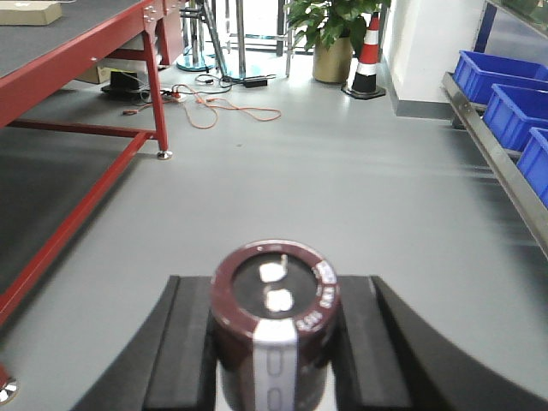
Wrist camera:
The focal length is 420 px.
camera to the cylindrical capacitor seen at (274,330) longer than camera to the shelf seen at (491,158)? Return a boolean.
False
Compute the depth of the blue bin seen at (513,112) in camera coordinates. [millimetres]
1676 mm
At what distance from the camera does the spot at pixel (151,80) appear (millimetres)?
2005 mm
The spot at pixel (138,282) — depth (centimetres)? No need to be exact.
154 cm
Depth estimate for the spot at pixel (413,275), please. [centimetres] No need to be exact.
161 cm
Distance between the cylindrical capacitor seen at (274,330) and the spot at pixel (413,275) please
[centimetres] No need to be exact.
164 cm
